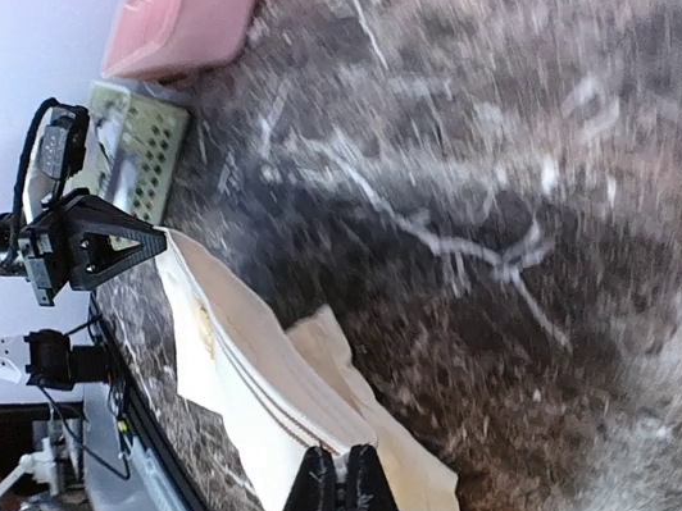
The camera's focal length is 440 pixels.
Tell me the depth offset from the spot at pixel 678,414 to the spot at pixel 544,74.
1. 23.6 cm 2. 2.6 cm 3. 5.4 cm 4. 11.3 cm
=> 3
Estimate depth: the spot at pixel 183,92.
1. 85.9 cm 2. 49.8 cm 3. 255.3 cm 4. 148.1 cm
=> 2
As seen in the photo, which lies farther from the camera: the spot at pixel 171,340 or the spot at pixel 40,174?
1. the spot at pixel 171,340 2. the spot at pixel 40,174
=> 1
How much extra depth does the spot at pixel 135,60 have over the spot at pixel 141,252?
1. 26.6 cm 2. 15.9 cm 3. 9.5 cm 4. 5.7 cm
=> 3
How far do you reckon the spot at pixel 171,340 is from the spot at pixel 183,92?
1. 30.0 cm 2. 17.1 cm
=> 1
